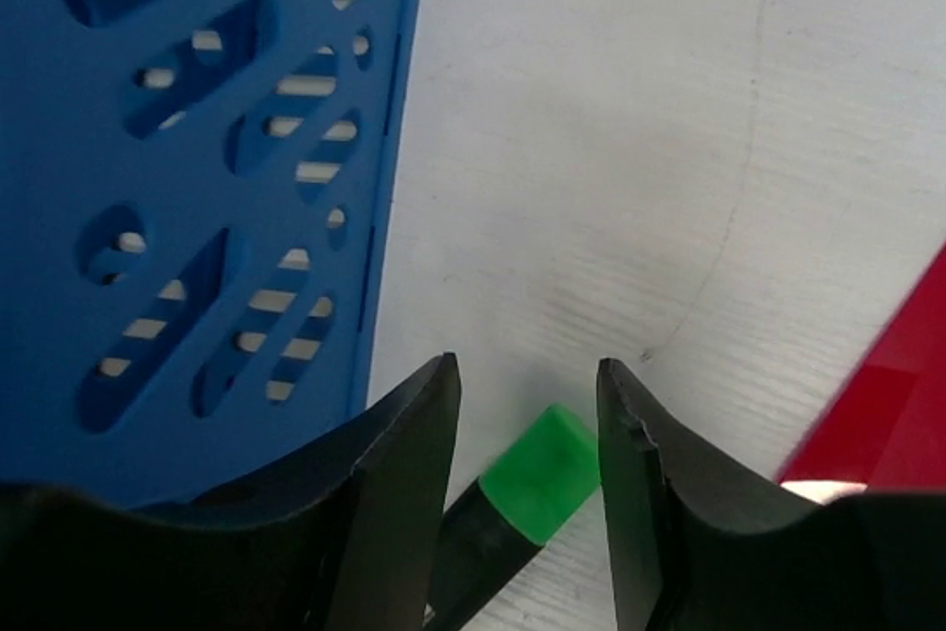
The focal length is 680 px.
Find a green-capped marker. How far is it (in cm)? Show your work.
Location: (529, 492)
Opposite edges: (458, 500), (523, 565)
Size in the image = √((523 - 458)² + (565 - 500)²) = 92 px
Physical size ≈ 2.6 cm
Depth = focal length × physical size / size in the image = 680 × 2.6 / 92 = 19.2 cm
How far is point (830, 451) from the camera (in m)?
0.19
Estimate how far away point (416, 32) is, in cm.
22.4
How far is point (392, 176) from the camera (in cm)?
21.8
